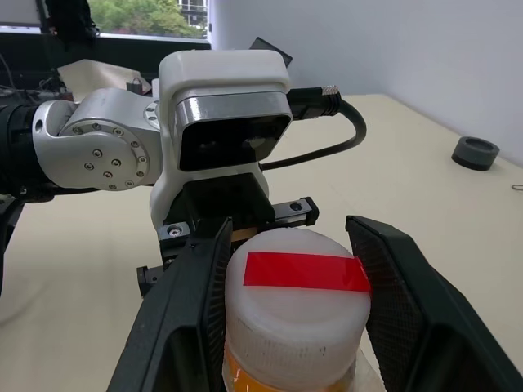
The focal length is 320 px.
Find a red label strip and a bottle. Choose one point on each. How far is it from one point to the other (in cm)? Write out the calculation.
Red label strip: at (267, 269), depth ≈ 8.0 cm
Bottle: at (298, 289), depth ≈ 7.7 cm
Gap across the image ≈ 0.8 cm
Depth gap = 8.0 - 7.7 = 0.3 cm
Distance = √(gap across the image² + depth gap²) = √(0.8² + 0.3²) = 0.9 cm
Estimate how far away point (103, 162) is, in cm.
20.8
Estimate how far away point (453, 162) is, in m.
0.57
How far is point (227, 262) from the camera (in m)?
0.09
